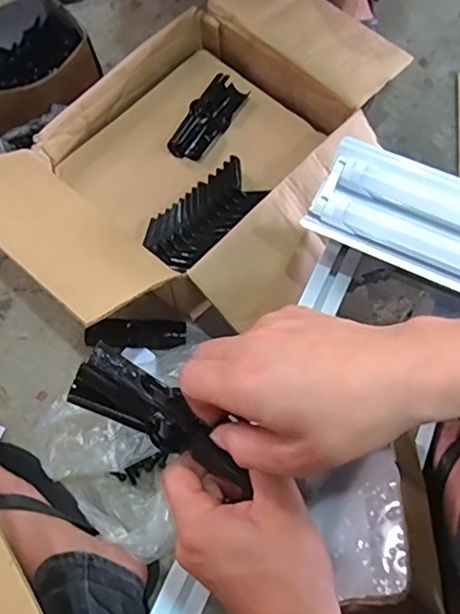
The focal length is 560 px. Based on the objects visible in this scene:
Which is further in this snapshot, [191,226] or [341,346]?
[191,226]

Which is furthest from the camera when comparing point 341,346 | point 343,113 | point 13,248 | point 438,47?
point 438,47

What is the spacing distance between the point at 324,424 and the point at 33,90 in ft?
2.495

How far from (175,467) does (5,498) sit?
35.0cm

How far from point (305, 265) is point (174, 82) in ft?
1.239

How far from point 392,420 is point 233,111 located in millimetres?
627

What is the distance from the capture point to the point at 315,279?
617mm

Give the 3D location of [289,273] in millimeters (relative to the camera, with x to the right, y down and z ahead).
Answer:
(72, -40, 680)

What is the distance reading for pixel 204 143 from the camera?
777 mm

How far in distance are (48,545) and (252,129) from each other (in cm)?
57.8

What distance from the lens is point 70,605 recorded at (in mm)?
467

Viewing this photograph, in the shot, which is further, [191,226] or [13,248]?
[191,226]

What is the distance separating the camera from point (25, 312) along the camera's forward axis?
2.490 ft

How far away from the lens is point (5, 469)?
2.016 feet

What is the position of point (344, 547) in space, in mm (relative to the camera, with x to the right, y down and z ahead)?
(117, 247, 576)

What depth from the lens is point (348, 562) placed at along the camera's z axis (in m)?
0.564

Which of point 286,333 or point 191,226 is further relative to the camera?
point 191,226

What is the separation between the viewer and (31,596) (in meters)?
0.364

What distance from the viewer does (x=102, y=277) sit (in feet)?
1.936

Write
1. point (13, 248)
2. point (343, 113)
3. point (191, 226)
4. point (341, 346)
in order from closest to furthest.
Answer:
point (341, 346), point (13, 248), point (191, 226), point (343, 113)

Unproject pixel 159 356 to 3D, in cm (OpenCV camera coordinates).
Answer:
(-9.1, 6.5, 72.4)

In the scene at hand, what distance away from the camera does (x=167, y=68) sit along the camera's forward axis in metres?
0.835

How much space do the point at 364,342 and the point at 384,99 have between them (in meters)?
0.728
